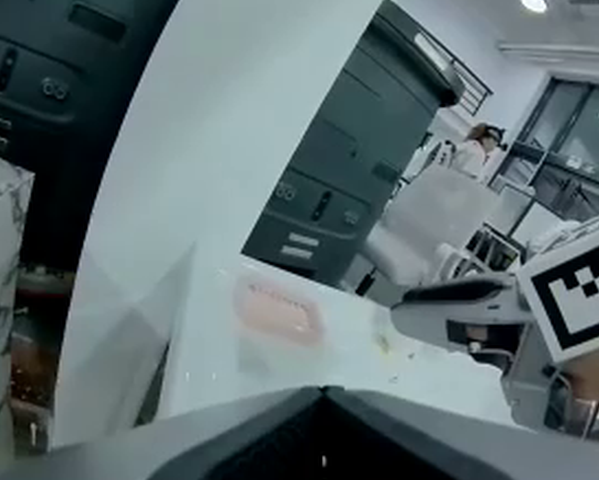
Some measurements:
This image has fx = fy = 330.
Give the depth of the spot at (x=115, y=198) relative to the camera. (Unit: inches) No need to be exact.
16 in
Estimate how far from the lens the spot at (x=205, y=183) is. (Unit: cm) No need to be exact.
43 cm
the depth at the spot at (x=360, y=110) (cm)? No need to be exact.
75 cm
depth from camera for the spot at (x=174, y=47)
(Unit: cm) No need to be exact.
34 cm
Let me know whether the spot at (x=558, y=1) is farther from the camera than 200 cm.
Yes
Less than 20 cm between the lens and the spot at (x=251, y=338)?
No
